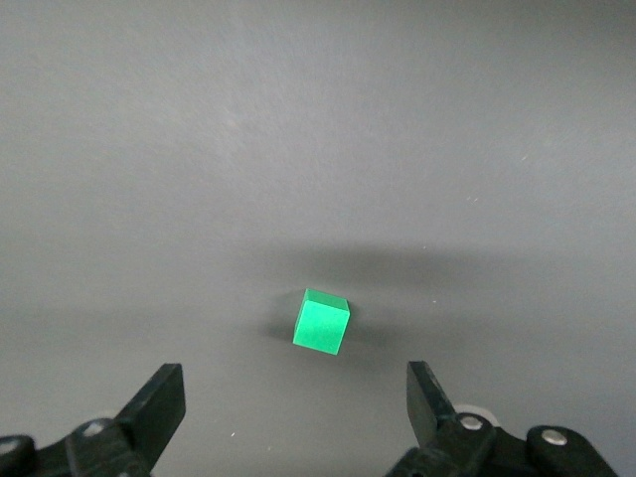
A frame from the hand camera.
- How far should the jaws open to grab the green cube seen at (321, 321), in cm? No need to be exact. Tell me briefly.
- I'd estimate 4 cm.
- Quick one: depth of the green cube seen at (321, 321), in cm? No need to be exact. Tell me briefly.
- The green cube seen at (321, 321) sits about 28 cm away.
